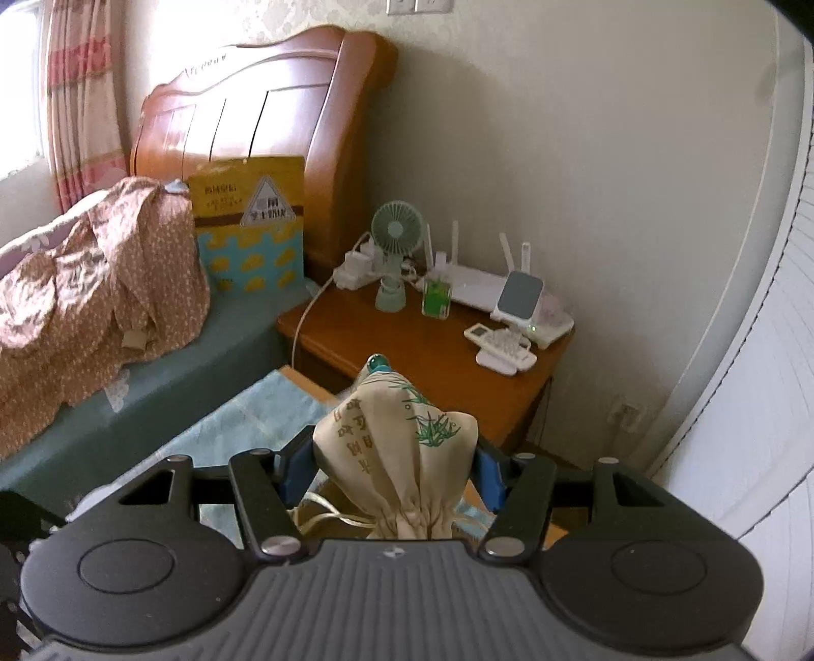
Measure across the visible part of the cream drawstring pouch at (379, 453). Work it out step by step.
Actual size ≈ 5.1 cm
Edges: (313, 436), (468, 476)
Size in pixels = √((468 - 313)² + (476 - 436)²) = 160 px
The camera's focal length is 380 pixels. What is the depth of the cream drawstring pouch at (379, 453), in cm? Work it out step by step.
Depth = focal length × actual size / size in pixels = 380 × 5.1 / 160 = 12.1 cm
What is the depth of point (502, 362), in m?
0.629
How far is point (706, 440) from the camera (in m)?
0.493
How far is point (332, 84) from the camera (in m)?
0.703
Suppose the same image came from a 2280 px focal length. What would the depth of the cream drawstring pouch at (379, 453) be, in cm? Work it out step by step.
Depth = focal length × actual size / size in pixels = 2280 × 5.1 / 160 = 72.7 cm
